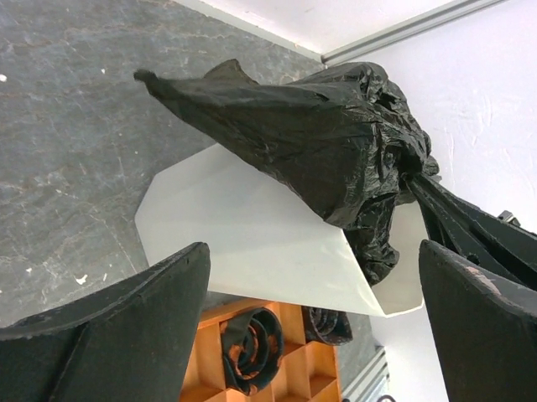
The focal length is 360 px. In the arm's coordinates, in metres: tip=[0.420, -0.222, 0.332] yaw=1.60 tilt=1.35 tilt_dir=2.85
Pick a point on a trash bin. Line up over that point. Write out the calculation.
Trash bin: at (250, 243)
Where the gripper would land: (27, 286)
Offset right in the picture ≈ 0.090 m
Offset up in the picture ≈ 0.030 m
Picture right, in the arm's axes = (cos(yaw), sin(yaw)) = (cos(1.60), sin(1.60)) = (-0.029, 1.000)
Picture up, in the arm's axes = (-sin(yaw), cos(yaw)) = (-1.000, -0.029)
Move = offset right × picture right + offset up × picture up = 0.090 × (-0.029, 1.000) + 0.030 × (-1.000, -0.029) = (-0.033, 0.089) m
Goal = tip + move = (0.420, -0.222) + (-0.033, 0.089) = (0.387, -0.133) m
Distance to move = √((-0.033)² + 0.089²) = 0.095 m
Lined up before the move (within 0.02 m)? 0.095 ≥ 0.02, so no
